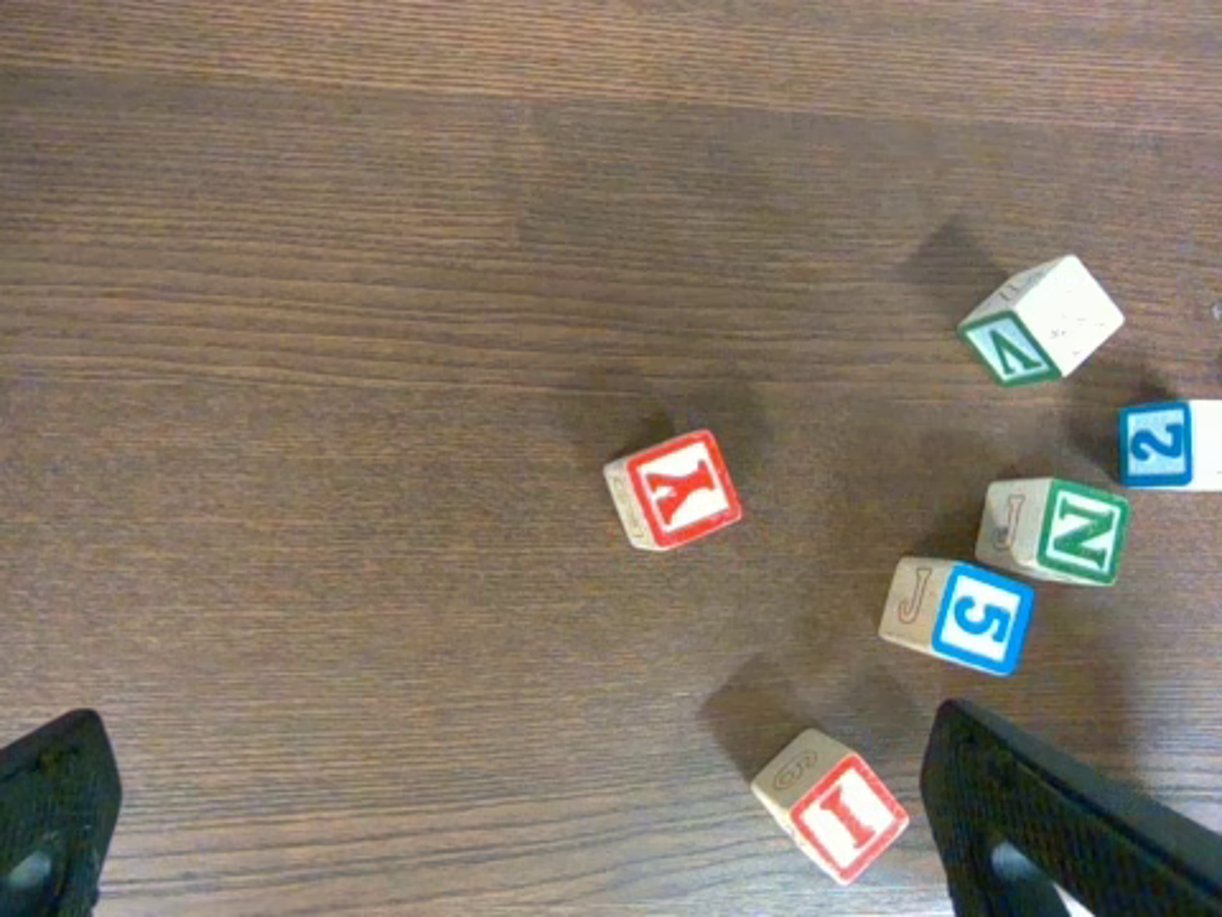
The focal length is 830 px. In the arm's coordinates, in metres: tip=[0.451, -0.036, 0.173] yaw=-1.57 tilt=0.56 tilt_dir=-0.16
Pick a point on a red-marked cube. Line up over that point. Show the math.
Red-marked cube: at (668, 482)
Going straight down, the gripper lands at: (467, 617)
Error right in the image: about 0.059 m
Error up in the image: about 0.044 m
Image right, in the arm's axes = (cos(yaw), sin(yaw)) = (cos(-1.57), sin(-1.57)) = (0.001, -1.000)
Image up, in the arm's axes = (-sin(yaw), cos(yaw)) = (1.000, 0.001)
Move = error right * image right + error up * image up = 0.059 * (0.001, -1.000) + 0.044 * (1.000, 0.001) = (0.044, -0.059) m
Goal = tip + move = (0.451, -0.036) + (0.044, -0.059) = (0.495, -0.095) m
Length of the move = sqrt(0.044^2 + (-0.059)^2) = 0.074 m
Lined up to begin with (within 0.02 m)? 0.074 >= 0.02, so no
